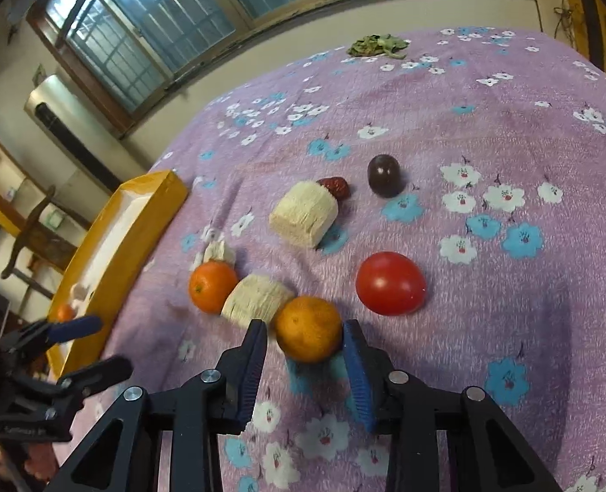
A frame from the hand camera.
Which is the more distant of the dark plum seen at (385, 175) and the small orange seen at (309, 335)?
The dark plum.

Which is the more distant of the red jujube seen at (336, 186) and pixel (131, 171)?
Pixel (131, 171).

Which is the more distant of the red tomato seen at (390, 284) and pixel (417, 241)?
Pixel (417, 241).

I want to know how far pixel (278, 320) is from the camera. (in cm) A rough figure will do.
12 cm.

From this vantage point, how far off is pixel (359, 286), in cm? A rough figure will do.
11 cm.

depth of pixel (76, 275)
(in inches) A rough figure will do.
14 in.

